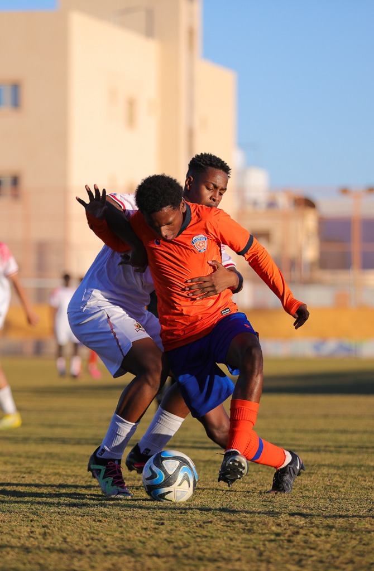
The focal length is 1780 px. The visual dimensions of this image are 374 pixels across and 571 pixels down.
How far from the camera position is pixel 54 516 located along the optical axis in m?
8.42

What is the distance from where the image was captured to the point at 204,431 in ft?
59.6

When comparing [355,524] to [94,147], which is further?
[94,147]

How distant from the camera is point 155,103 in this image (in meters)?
77.6

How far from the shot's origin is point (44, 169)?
6737 centimetres

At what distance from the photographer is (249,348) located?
9102 mm

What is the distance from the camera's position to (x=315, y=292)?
5434 cm

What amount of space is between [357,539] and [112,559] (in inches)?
44.6

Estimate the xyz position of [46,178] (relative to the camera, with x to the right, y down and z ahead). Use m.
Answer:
(-5.35, -4.06, 67.37)

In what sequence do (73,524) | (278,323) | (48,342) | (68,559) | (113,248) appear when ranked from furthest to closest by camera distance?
1. (48,342)
2. (278,323)
3. (113,248)
4. (73,524)
5. (68,559)

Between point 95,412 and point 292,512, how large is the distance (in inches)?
555

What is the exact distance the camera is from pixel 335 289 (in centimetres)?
5391

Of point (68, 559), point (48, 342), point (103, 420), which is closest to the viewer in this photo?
point (68, 559)

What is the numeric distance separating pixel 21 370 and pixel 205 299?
3405 cm

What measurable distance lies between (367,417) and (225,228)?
11.2 meters

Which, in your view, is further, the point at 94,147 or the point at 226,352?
the point at 94,147

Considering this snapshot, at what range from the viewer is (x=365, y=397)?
2725 cm

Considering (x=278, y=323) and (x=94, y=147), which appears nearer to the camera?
(x=278, y=323)

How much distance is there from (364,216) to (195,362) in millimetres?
45552

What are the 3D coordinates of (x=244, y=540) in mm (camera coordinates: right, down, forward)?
(233, 1042, 7246)

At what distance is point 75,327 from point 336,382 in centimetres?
2406

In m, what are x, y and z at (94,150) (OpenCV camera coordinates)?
(-3.63, -5.29, 69.75)

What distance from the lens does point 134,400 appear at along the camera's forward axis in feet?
31.9
